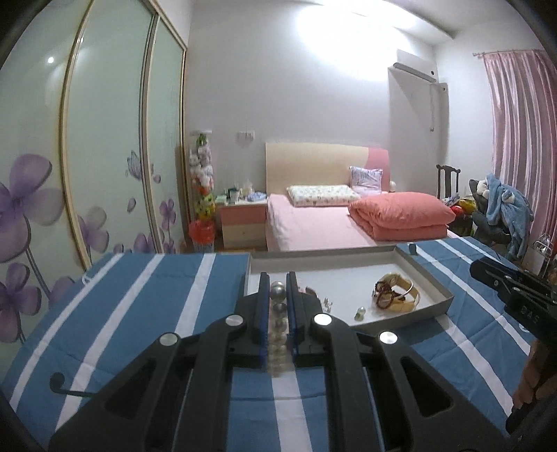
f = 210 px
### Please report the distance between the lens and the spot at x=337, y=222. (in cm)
151 cm.

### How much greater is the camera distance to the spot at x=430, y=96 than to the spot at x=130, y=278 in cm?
167 cm.

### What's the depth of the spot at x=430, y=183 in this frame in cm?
244 cm.

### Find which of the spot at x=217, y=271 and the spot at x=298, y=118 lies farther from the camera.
The spot at x=298, y=118.

